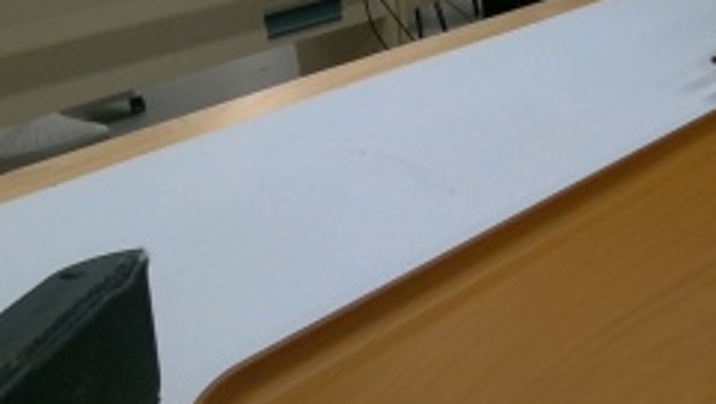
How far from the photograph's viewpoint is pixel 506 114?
39.8 centimetres

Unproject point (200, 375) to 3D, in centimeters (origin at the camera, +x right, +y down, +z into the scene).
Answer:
(-5.6, 6.2, 23.1)

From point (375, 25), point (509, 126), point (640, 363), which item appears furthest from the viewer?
point (375, 25)

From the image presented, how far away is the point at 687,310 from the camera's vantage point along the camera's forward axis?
226 mm

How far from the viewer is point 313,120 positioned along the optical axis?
0.42m

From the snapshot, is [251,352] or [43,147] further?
[43,147]

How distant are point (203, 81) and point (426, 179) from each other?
1931mm

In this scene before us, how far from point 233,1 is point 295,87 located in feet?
3.28

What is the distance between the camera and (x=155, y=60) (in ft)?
4.64

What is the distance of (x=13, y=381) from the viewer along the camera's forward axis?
0.209 feet

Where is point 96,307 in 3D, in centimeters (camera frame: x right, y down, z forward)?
(-3.2, 1.3, 8.0)

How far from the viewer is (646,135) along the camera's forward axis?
35.4cm

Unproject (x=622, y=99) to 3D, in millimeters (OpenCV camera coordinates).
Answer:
(166, -64, 400)

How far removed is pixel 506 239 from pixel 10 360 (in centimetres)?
22.6

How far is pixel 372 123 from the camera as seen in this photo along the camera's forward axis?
40.7 cm

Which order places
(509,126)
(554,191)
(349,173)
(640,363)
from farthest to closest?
(509,126), (349,173), (554,191), (640,363)

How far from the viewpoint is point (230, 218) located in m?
0.33

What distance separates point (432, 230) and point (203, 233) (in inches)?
4.34

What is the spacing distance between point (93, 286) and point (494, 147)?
302 mm

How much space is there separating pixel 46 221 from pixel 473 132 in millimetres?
239

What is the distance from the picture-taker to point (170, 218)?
0.33 m

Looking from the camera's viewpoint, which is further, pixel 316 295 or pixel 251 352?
pixel 316 295

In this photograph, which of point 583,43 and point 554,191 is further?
point 583,43
